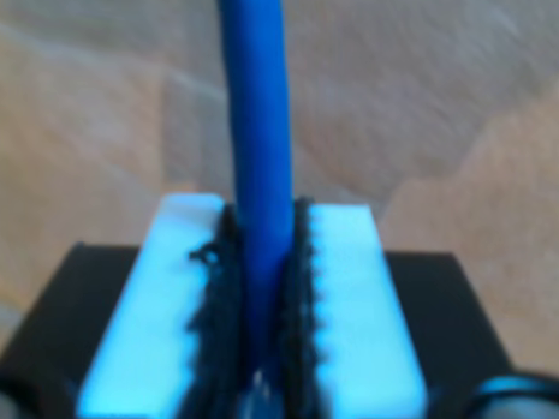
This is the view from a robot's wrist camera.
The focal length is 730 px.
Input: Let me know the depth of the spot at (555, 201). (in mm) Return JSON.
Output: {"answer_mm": 235}
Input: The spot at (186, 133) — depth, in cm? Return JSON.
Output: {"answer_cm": 23.1}
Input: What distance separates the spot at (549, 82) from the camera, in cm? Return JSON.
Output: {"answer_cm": 21.6}
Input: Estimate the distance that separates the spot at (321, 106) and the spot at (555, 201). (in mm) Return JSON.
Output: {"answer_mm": 82}
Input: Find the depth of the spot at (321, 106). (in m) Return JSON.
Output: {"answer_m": 0.224}
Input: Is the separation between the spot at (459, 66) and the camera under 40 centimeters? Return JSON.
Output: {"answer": true}
